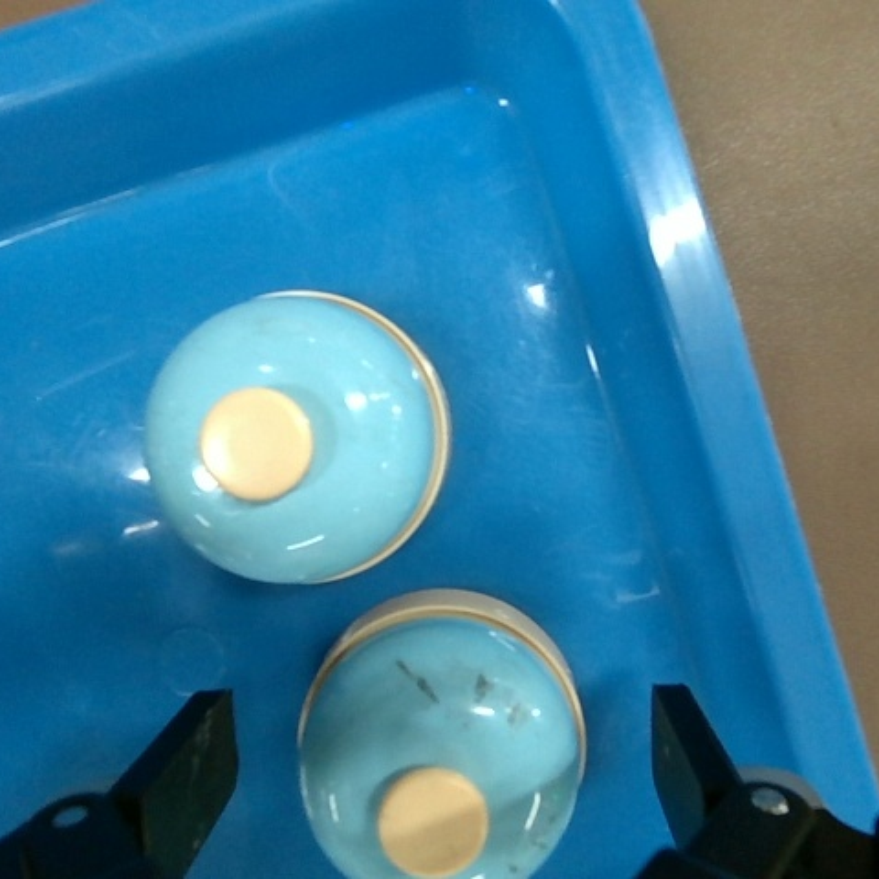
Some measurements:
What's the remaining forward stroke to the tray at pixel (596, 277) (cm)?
0.5

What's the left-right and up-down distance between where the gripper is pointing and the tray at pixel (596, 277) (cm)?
right by 3.5, then up by 9.7

